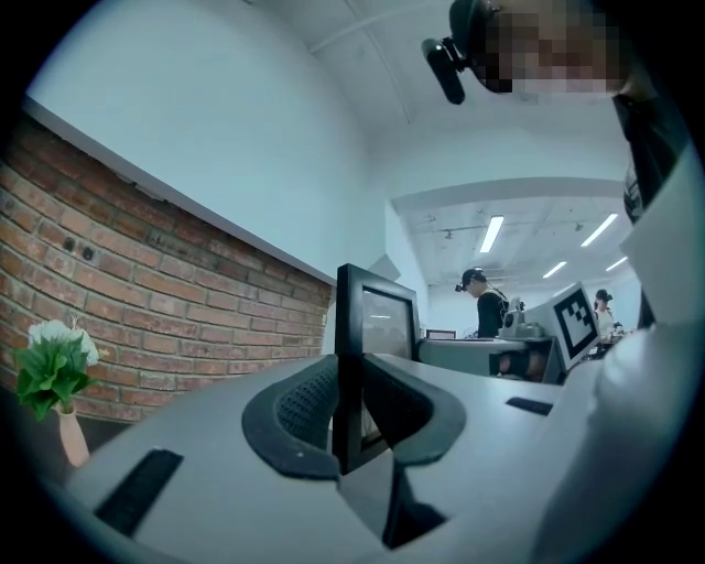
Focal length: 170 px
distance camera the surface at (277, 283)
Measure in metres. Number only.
0.705
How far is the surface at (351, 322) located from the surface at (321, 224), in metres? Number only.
0.746
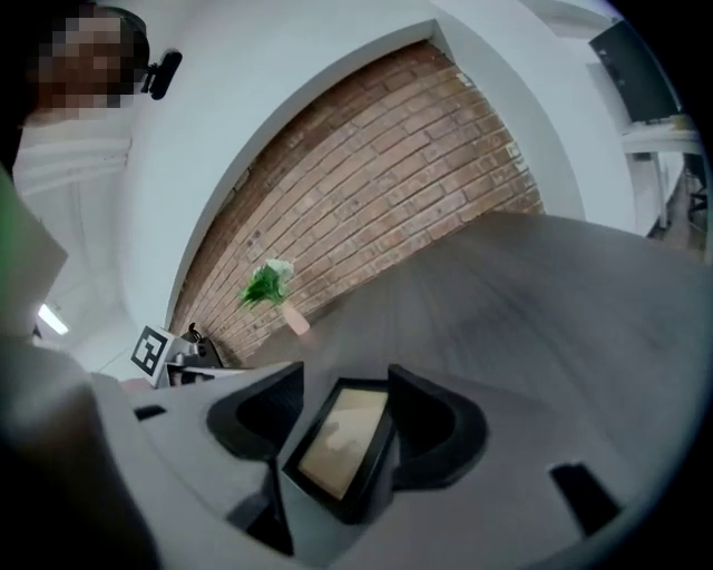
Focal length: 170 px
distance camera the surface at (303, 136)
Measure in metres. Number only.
0.494
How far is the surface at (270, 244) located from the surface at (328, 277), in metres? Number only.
0.304
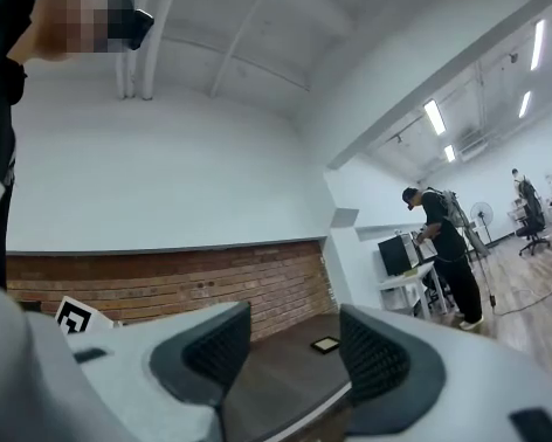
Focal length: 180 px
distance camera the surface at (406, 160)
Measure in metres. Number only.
3.531
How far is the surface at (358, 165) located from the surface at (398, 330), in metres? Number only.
3.144
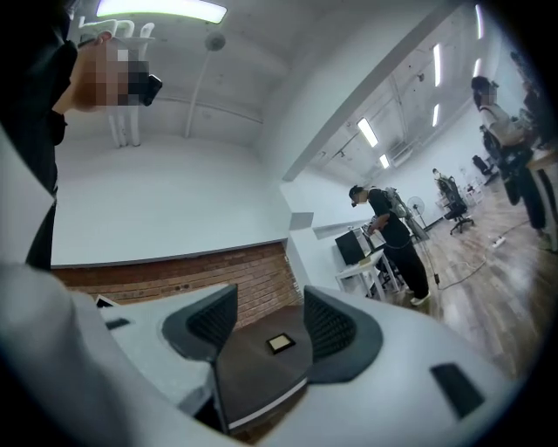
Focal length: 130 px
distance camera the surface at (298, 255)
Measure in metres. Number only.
1.373
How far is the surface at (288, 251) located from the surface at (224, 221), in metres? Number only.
0.774
